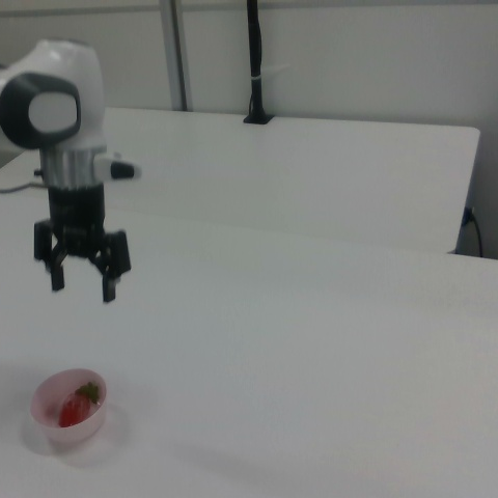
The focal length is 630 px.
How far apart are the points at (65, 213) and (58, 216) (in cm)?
1.3
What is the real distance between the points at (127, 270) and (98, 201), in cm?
10.0
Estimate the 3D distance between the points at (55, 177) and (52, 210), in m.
0.05
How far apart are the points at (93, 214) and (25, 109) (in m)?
0.18
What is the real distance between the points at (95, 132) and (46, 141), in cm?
8.4
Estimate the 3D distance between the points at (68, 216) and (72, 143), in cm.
9.6
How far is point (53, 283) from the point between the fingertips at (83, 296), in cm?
4.9
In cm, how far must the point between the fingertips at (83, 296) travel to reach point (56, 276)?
5.0
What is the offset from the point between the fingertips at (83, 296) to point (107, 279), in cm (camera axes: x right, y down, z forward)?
3.8, -2.6, -4.2
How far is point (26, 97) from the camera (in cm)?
69.6
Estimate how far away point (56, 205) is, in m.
0.83
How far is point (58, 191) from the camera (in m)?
0.82
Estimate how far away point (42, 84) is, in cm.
70.9
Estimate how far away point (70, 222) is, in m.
0.82
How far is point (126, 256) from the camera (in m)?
0.84
